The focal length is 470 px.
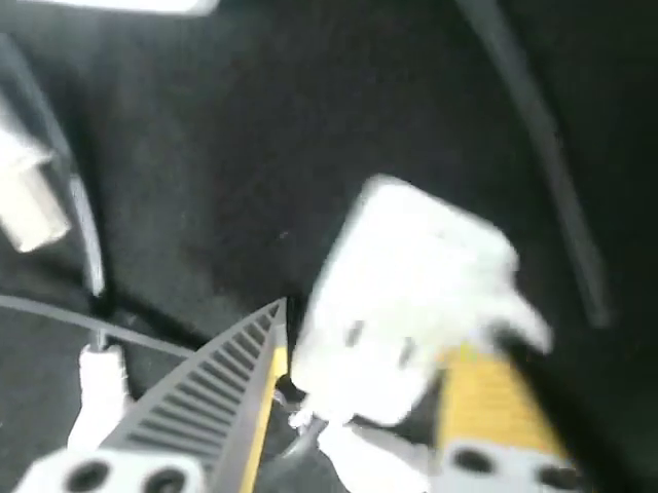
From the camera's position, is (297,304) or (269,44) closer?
(269,44)

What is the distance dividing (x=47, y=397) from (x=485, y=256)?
12.6cm

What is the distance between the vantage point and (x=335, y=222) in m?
0.112

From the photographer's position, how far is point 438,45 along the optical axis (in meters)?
0.096

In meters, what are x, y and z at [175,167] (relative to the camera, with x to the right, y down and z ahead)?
(-0.033, -0.017, 0.107)

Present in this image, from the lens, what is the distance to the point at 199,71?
9.9 cm

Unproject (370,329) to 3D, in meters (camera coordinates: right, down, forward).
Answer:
(0.012, 0.020, 0.105)

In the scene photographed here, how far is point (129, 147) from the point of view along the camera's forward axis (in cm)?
10.6

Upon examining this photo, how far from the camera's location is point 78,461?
70 millimetres

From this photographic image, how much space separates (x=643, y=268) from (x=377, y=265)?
0.221ft

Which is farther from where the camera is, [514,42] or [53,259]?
[53,259]

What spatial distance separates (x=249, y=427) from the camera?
8.9 centimetres

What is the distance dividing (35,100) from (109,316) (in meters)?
0.055

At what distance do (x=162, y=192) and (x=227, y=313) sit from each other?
35 mm

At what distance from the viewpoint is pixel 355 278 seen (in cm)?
10.3

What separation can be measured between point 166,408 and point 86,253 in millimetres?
50

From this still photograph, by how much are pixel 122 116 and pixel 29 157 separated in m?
0.023

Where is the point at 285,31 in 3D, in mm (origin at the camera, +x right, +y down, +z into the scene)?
(-7, -43, 96)

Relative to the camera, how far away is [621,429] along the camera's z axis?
0.133m

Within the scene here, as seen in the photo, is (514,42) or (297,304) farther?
(297,304)

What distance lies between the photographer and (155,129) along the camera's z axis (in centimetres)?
10.4
